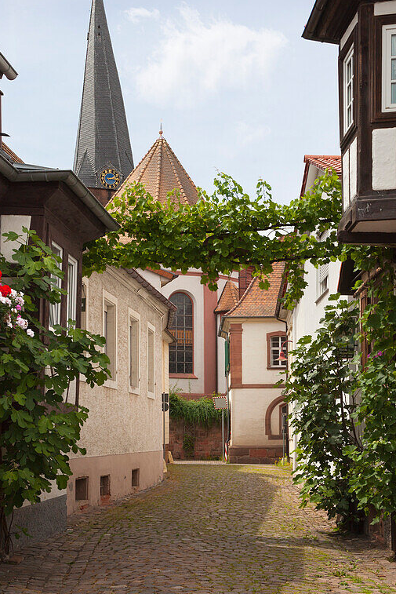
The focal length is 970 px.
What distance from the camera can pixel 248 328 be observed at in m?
40.5

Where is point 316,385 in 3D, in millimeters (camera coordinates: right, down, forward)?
(1613, 1205, 13203)

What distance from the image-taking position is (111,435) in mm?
17980

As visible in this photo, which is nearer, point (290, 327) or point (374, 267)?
point (374, 267)

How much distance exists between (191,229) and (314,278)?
9.65m

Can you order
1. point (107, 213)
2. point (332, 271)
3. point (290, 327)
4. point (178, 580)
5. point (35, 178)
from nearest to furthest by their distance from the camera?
point (178, 580) → point (35, 178) → point (107, 213) → point (332, 271) → point (290, 327)

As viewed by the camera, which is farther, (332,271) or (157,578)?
(332,271)

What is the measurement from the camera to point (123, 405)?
1923 centimetres

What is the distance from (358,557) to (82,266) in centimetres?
568

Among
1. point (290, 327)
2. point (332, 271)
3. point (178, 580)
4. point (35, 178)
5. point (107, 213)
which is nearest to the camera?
point (178, 580)

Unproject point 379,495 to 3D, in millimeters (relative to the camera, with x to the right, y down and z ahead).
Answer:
(2022, 2202, 10800)

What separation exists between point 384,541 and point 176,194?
551cm

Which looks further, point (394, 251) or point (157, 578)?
point (394, 251)

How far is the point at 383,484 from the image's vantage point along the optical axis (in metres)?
10.7

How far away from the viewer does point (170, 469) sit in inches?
1259

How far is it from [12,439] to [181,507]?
7.71 m

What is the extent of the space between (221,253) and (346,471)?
3250 millimetres

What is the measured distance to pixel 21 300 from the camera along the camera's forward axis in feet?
29.7

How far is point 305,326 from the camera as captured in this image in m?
25.1

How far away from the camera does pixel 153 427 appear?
23.4 meters

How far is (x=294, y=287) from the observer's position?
1357 centimetres

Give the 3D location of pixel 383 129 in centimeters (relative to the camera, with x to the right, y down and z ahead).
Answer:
(185, -166, 954)

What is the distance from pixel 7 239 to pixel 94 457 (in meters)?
7.17
